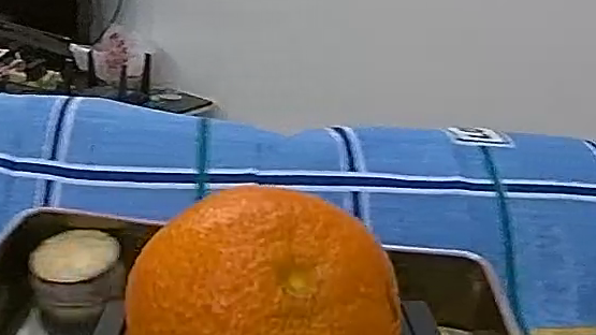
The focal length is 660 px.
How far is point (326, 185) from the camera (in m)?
0.329
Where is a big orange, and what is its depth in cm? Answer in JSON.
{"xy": [263, 303], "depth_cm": 9.7}
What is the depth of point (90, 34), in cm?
176.8
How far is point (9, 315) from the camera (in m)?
0.267
